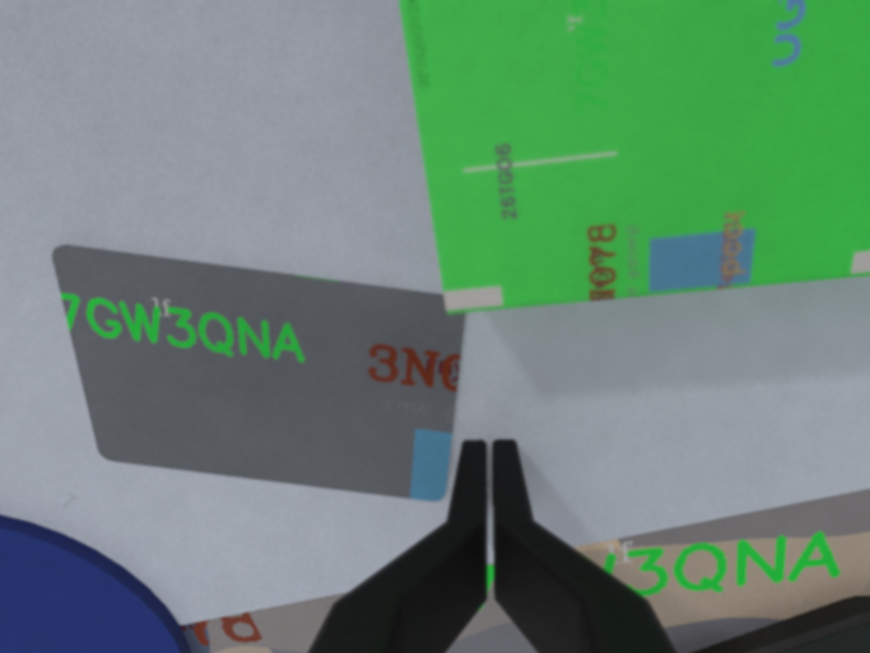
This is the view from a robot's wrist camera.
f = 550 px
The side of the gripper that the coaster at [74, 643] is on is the left.
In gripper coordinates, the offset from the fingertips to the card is 5.1 cm to the left, 2.8 cm up and 0.1 cm forward.
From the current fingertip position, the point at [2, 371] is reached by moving 11.3 cm to the left, 2.7 cm up and 0.5 cm forward.
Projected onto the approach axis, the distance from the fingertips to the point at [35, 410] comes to 0.5 cm.
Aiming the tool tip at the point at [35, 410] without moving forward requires 10.9 cm to the left and 1.6 cm up.
